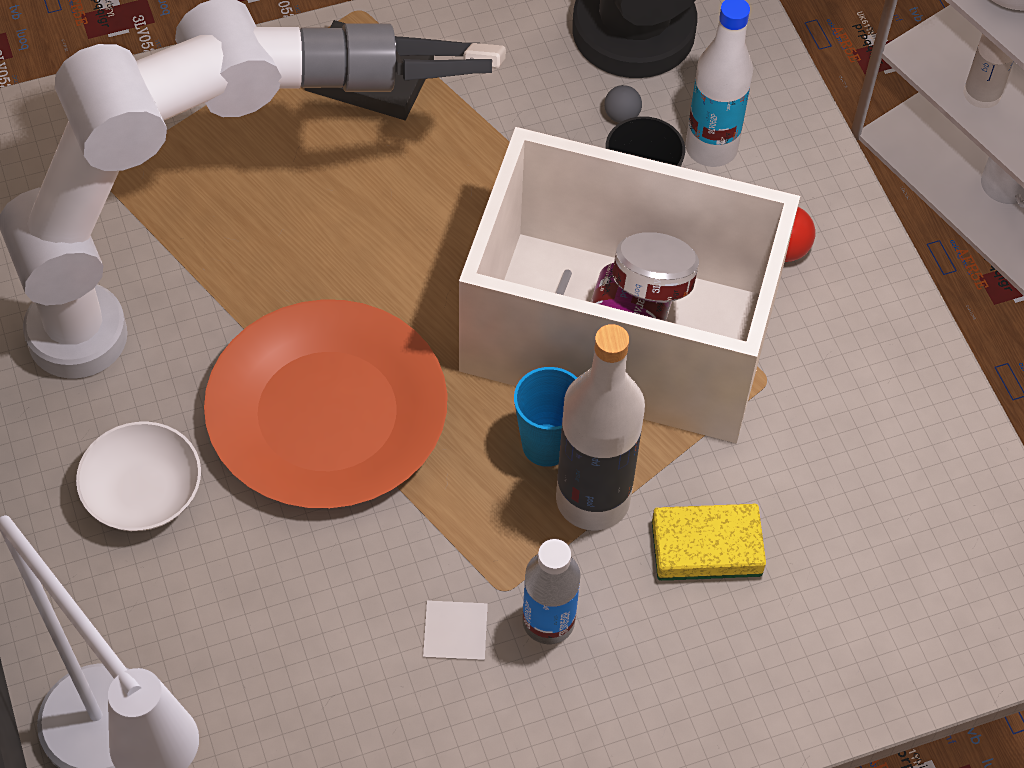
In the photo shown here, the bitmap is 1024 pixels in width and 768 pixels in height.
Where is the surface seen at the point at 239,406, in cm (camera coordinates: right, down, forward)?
(-28.1, 2.3, 211.2)

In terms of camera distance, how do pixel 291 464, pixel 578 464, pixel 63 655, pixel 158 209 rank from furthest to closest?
pixel 158 209 > pixel 291 464 > pixel 578 464 > pixel 63 655

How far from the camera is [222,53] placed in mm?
1972

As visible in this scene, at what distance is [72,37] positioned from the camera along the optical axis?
11.631ft

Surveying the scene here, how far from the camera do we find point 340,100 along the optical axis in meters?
2.332

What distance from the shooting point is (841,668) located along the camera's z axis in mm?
1987

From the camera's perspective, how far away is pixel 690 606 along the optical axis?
201.8cm

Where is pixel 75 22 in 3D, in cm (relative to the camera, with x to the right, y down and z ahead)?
(-76.1, -63.0, 356.3)

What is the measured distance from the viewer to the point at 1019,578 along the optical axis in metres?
2.042

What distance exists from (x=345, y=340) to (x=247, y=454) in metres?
0.170

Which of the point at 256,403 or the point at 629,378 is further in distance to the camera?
the point at 256,403

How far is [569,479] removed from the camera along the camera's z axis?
78.45 inches

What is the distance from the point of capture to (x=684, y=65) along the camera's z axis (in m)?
2.374

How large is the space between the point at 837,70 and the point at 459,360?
5.340 ft

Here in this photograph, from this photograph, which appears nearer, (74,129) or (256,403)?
(74,129)

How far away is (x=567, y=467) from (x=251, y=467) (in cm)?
32.9

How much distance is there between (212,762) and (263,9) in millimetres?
1954
